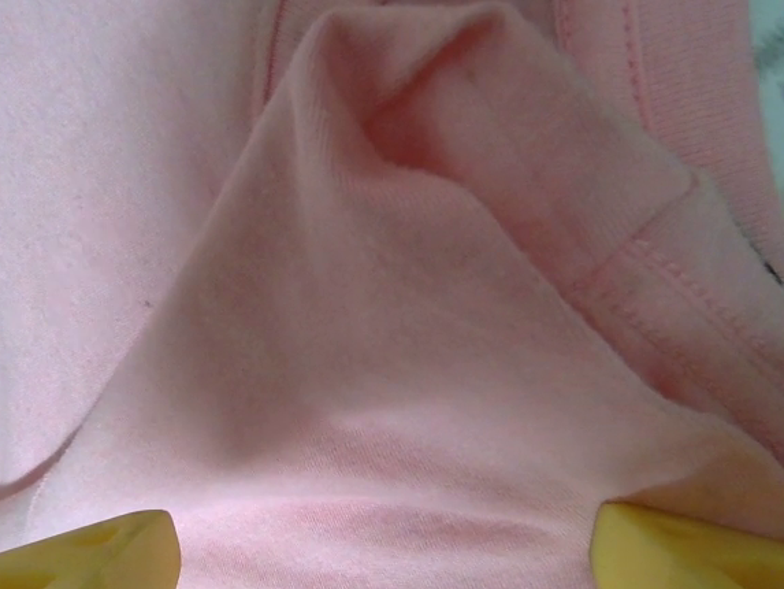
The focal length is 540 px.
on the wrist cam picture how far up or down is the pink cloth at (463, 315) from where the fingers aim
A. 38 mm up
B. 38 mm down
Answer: A
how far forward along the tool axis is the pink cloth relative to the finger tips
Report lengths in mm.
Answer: 6 mm.
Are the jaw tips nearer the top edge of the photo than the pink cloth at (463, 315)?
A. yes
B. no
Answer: B
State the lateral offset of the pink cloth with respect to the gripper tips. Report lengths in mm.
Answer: 12 mm to the right.
